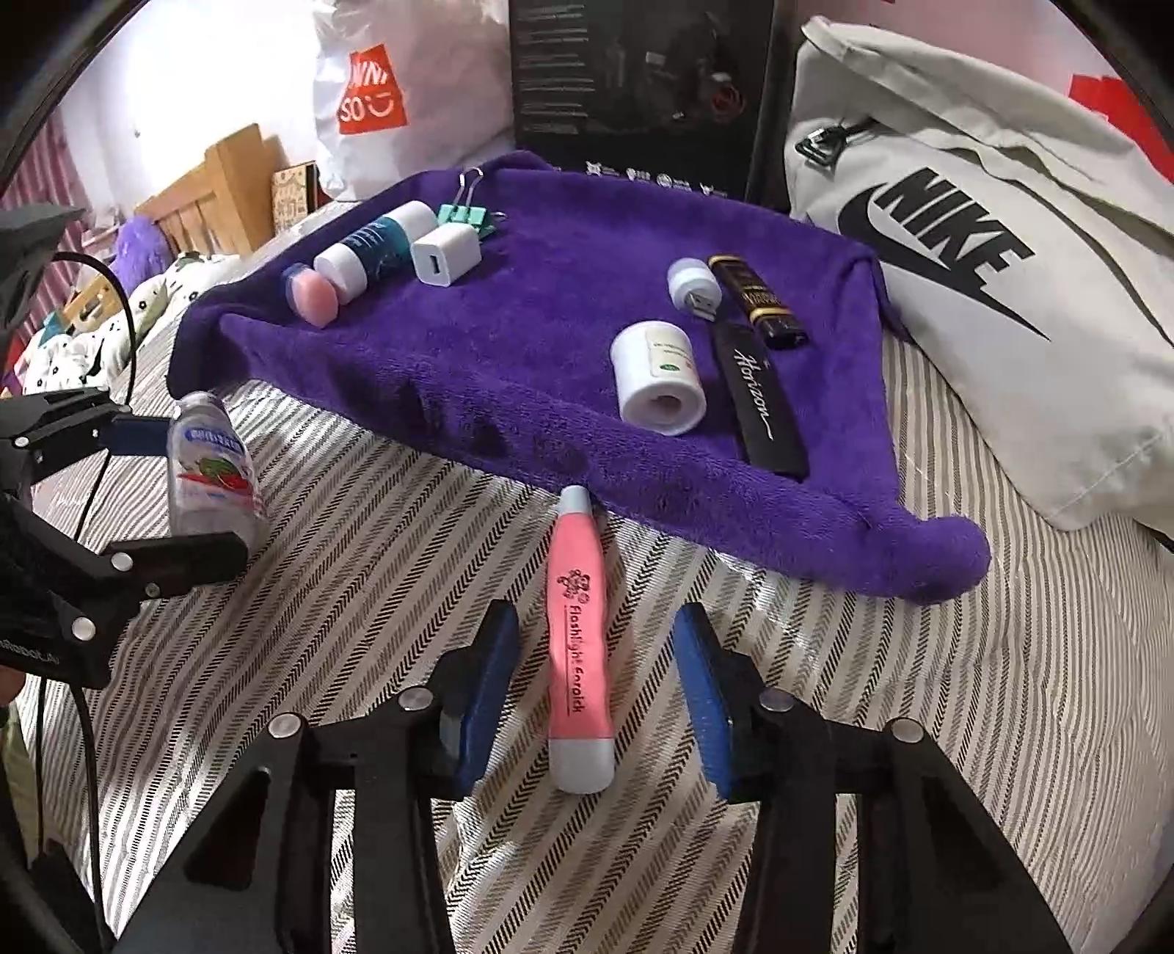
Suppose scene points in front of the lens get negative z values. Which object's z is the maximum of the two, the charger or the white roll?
the white roll
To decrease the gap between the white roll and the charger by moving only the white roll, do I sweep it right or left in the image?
left
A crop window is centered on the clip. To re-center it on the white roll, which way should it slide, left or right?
right
